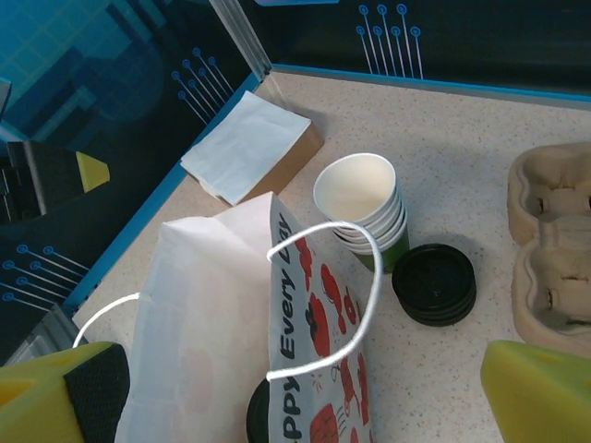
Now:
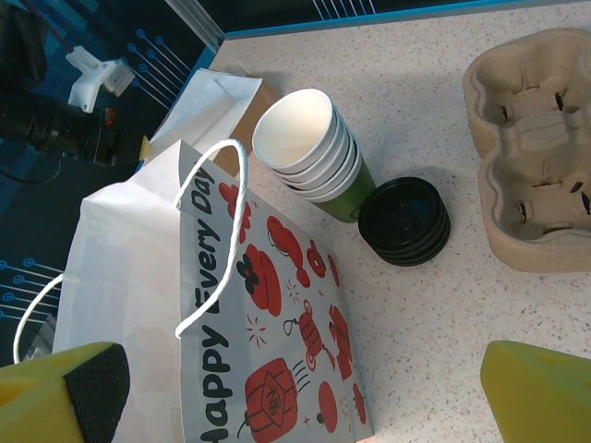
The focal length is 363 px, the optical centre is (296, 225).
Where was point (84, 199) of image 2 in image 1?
[163, 223]
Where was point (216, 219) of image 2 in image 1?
[292, 268]
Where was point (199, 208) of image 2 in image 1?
[282, 257]
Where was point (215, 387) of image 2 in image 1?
[291, 428]
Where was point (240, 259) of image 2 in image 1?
[307, 307]
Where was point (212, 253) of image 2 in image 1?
[290, 301]
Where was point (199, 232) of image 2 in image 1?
[283, 281]
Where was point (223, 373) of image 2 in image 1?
[296, 415]
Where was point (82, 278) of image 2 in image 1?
[153, 298]
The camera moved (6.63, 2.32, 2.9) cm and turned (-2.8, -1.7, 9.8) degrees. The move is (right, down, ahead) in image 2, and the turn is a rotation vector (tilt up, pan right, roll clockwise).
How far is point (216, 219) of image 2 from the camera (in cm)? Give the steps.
Same point in image 1: (292, 268)
Lens distortion: small
With the camera's turn undone = (292, 268) rotated by (2.8, 1.7, -9.8) degrees = (309, 249)
Disparity in x = 309 - 216 = 93 px
Pixels from centre = 309 - 296 = 13 px
Depth = (focal length · move right - pixels from centre · move ahead) / disparity = (363 · 6.63 - 13 · 2.9) / 93 = (2406.69 - 37.7) / 93 = 2368.99 / 93 = 25.5 cm
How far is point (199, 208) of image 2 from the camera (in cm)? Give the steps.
Same point in image 1: (282, 257)
Lens distortion: small
With the camera's turn undone = (282, 257) rotated by (2.8, 1.7, -9.8) degrees = (297, 240)
Disparity in x = 297 - 199 = 98 px
Pixels from centre = 297 - 296 = 1 px
Depth = (focal length · move right - pixels from centre · move ahead) / disparity = (363 · 6.63 - 1 · 2.9) / 98 = (2406.69 - 2.9) / 98 = 2403.79 / 98 = 24.5 cm
